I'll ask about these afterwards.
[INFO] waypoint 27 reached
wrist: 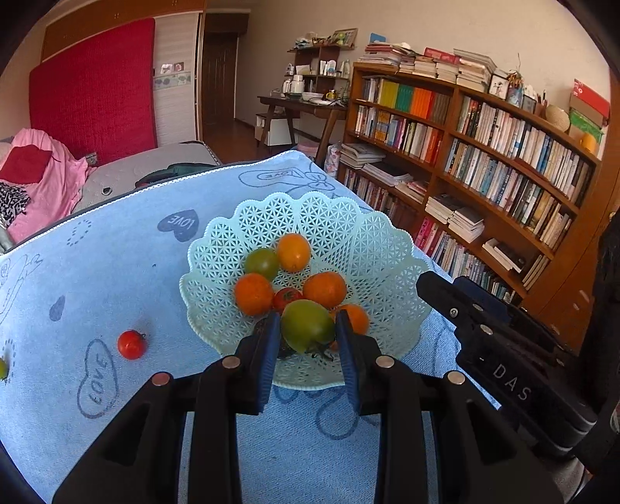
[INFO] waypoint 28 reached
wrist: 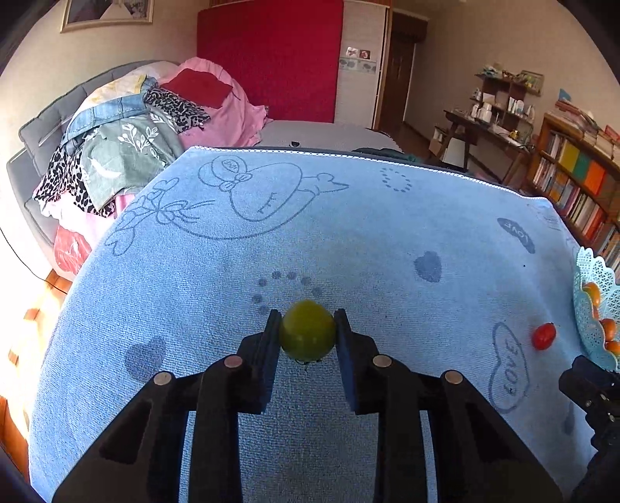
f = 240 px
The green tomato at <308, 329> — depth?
The green tomato at <308, 329> sits about 0.102 metres away.
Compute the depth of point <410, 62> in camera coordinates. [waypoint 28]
Close to 3.504 metres.
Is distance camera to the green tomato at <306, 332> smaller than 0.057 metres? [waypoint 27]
Nope.
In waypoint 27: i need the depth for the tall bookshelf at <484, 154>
Looks like 0.891 metres.
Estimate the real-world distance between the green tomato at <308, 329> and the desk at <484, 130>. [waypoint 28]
It comes to 2.166 metres.
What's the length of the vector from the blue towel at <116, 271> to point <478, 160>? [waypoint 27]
Around 1.421 metres, point to point.
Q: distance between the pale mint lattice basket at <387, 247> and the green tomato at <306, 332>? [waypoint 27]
Approximately 0.163 metres.
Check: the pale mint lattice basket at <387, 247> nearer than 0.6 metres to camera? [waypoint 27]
Yep.
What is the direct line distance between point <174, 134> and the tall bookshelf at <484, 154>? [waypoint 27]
Best guess: 3.265 metres.
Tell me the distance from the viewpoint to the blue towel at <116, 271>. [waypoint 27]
Roughly 0.223 metres.
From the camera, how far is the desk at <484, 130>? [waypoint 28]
It's about 1.344 metres away.
